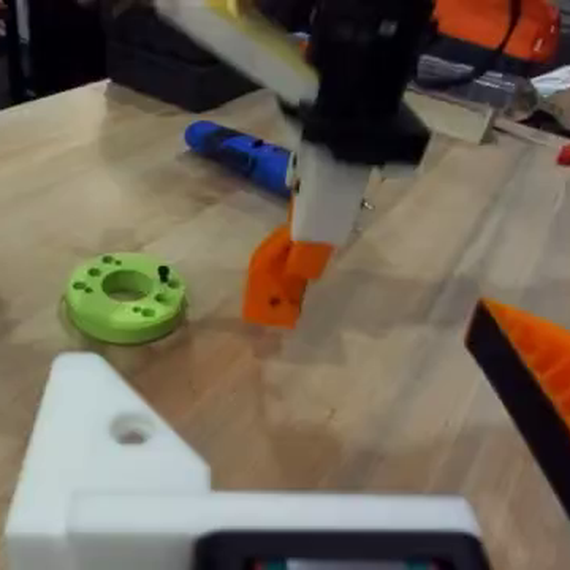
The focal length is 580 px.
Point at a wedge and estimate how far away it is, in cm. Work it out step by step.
Pixel: (276, 279)
Edge pixels: (253, 253), (308, 281)
Size in pixels = sqrt((308 - 253)^2 + (281 - 253)^2) = 62 px
Real size: about 4.1 cm
Depth = focal length * real size / size in pixels = 580 * 4.1 / 62 = 38.4 cm
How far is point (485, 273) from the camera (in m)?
0.53
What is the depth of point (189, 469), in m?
0.10
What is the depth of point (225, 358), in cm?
40.7
